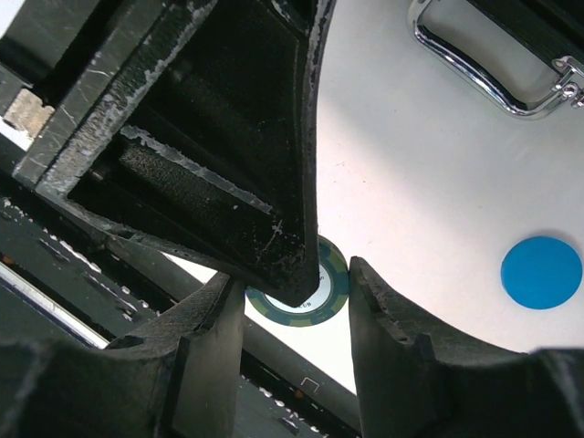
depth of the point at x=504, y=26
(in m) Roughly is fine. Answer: Roughly 0.22 metres from the viewpoint.
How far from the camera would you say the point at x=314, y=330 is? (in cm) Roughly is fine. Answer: Approximately 29 centimetres.
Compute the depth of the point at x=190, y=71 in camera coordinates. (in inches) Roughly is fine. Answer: The camera is 3 inches from the point at x=190, y=71.
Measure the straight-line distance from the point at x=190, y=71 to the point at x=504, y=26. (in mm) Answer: roughly 214 millimetres
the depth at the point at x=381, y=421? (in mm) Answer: It's about 79 millimetres away.
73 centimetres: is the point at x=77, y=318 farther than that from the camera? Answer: nope
